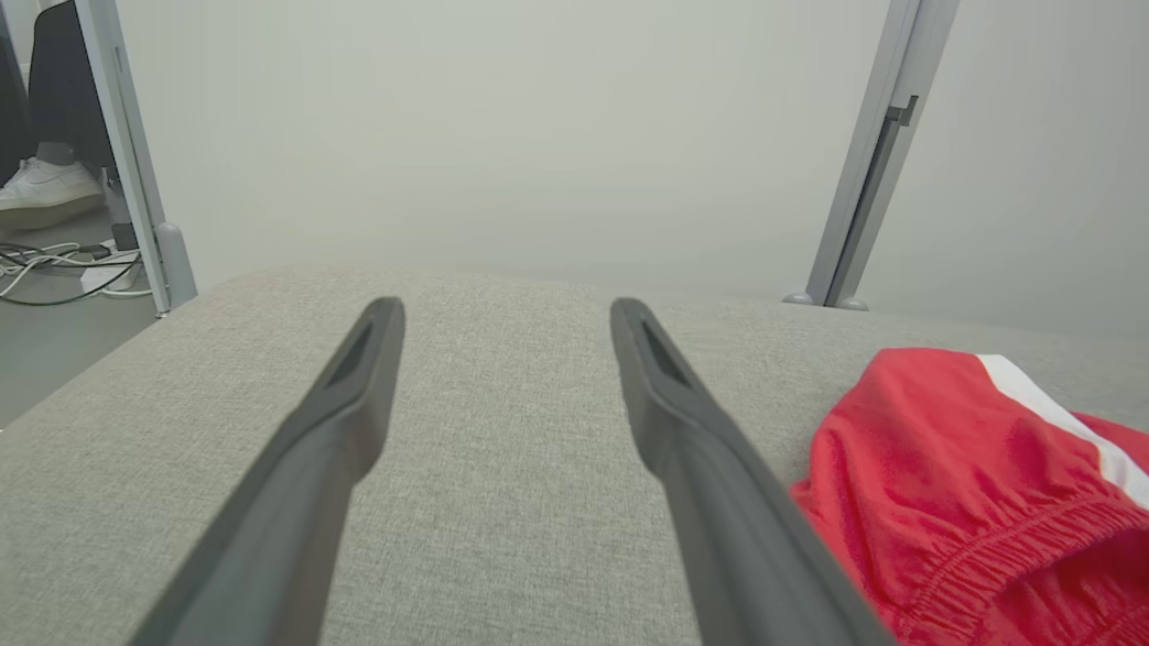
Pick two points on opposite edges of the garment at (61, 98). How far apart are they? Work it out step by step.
Physical size ≈ 36.0 cm
Endpoints: (40, 13), (77, 159)
Apparent size = √((77 - 40)² + (159 - 13)²) = 151 px
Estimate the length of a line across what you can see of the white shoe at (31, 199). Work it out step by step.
Physical size ≈ 15.9 cm
Endpoints: (19, 168), (43, 227)
Apparent size = √((43 - 19)² + (227 - 168)²) = 64 px
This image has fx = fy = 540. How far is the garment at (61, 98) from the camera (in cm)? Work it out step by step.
Distance from the camera = focal length · physical size / apparent size = 540 · 36.0 / 151 = 128.7 cm
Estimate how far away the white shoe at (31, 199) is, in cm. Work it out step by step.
Distance from the camera = focal length · physical size / apparent size = 540 · 15.9 / 64 = 134.2 cm
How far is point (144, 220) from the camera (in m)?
0.878
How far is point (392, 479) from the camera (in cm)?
25.2
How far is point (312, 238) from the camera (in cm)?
82.0
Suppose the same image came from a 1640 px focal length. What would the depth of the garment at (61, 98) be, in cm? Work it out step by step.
Distance from the camera = focal length · physical size / apparent size = 1640 · 36.0 / 151 = 391.0 cm
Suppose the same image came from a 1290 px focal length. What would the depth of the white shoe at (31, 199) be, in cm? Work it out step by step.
Distance from the camera = focal length · physical size / apparent size = 1290 · 15.9 / 64 = 320.5 cm
